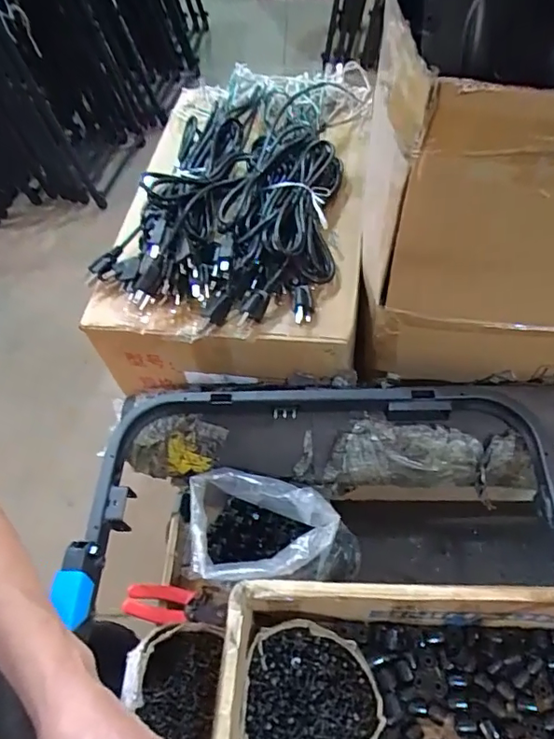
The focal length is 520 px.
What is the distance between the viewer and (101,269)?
693 mm

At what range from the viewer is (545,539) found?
2.428 ft

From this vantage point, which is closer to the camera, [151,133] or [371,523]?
[371,523]

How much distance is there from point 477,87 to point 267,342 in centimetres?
34.2

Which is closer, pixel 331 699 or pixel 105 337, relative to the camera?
pixel 331 699

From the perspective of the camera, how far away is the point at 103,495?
0.572m

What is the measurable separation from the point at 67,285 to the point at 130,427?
1654 mm

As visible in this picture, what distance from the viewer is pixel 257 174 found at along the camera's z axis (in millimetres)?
742

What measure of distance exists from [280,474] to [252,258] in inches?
10.87

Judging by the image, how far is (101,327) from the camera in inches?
25.85

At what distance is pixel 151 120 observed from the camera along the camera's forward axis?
2.581m

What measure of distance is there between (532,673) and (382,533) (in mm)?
267

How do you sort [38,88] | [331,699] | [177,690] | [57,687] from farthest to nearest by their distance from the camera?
1. [38,88]
2. [177,690]
3. [331,699]
4. [57,687]

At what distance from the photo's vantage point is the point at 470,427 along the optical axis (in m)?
0.615

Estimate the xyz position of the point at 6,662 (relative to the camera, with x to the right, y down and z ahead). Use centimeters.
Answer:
(-19.8, 21.4, 38.2)

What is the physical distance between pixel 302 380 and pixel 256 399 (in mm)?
80

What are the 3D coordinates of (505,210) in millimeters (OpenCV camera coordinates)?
(197, -137, 450)

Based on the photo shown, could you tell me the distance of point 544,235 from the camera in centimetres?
47.6

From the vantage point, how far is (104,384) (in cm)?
188.7

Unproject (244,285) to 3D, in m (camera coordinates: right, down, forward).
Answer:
(-0.042, -0.108, 0.676)

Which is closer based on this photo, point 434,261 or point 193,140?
point 434,261

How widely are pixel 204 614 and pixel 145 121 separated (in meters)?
2.468

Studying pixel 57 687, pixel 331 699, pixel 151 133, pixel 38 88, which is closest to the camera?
pixel 57 687
